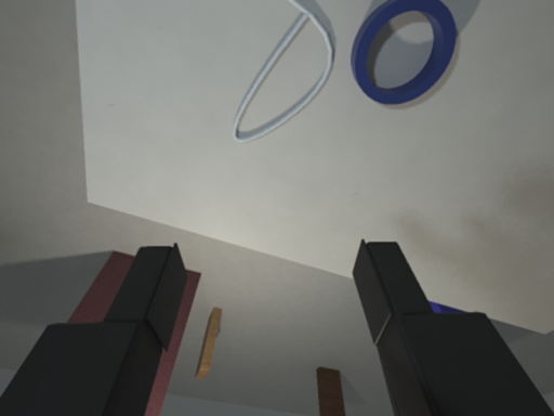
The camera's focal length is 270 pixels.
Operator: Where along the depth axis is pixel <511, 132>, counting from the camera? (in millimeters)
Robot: 352 mm
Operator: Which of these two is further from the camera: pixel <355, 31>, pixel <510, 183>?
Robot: Pixel <510, 183>
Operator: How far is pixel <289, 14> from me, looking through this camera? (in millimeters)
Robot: 279 mm
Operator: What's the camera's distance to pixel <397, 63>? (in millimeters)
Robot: 304 mm
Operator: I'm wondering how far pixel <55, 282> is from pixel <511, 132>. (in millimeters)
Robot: 2737 mm
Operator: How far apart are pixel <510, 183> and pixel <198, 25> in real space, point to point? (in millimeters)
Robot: 475 mm
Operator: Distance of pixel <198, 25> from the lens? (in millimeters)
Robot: 287 mm
